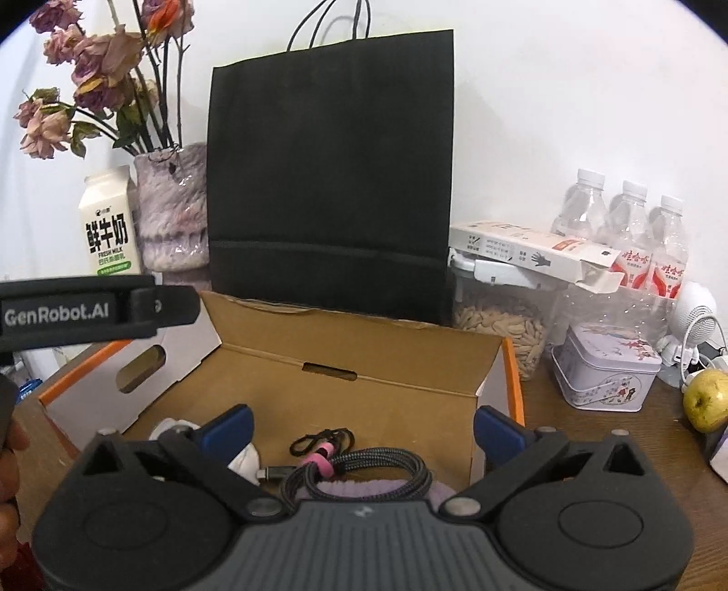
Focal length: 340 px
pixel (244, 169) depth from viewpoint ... 294 millimetres
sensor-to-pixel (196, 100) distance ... 368 millimetres
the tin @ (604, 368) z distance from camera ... 259 millimetres
